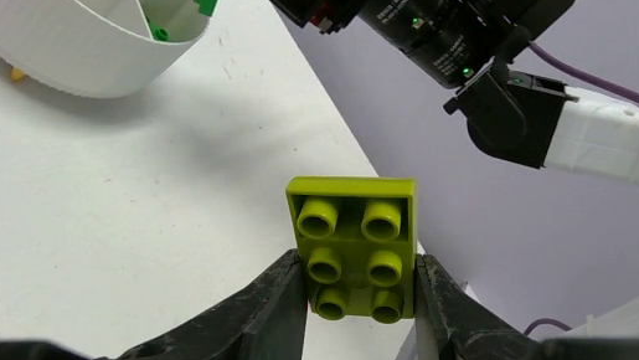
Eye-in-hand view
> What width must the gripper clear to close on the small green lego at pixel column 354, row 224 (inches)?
Probably around 1.3 inches.
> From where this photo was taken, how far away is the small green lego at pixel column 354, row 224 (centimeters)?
Estimated at 13.2 centimeters.
